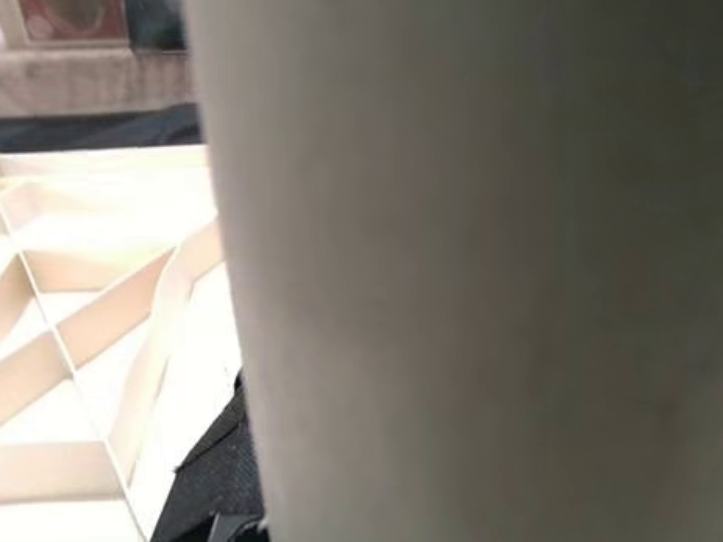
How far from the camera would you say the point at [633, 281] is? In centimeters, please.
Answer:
4.5 cm
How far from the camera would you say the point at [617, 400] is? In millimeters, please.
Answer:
49 mm
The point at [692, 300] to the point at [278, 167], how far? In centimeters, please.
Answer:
3.3 cm
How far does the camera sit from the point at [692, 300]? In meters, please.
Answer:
0.046 m
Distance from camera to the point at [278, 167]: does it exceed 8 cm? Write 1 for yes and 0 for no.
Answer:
0
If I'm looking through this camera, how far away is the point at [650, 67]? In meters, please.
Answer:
0.040 m
